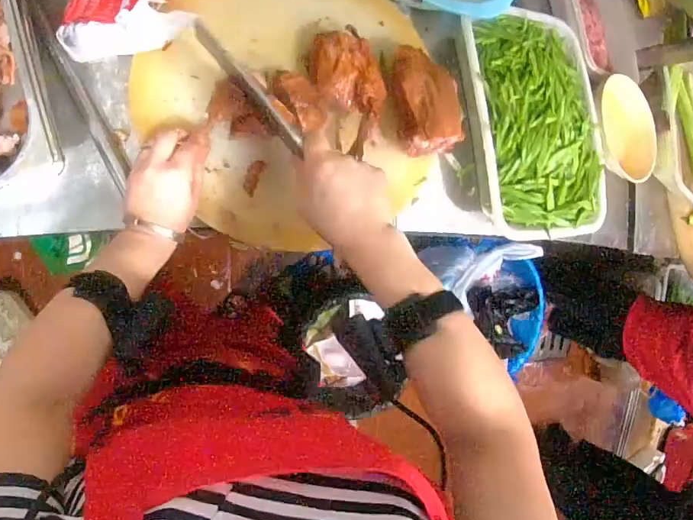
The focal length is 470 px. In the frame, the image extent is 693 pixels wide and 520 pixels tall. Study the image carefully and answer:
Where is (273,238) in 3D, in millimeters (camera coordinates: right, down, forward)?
(-79, -23, 510)

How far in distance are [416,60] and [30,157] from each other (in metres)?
0.409

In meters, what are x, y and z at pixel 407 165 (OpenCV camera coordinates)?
(0.083, -0.122, 0.602)

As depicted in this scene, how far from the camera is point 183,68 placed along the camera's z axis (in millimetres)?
456

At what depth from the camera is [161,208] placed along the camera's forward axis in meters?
0.406

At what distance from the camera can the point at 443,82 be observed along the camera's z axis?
1.674 ft

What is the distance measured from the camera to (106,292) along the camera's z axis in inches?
13.55

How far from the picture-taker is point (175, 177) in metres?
0.407

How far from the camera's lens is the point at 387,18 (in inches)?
20.79

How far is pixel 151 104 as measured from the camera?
17.72 inches

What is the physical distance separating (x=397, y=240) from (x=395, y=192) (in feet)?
0.721

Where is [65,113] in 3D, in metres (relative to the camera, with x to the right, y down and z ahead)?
(-0.308, -0.181, 0.451)

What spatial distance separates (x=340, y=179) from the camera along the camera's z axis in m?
0.397

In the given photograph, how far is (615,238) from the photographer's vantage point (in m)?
0.738
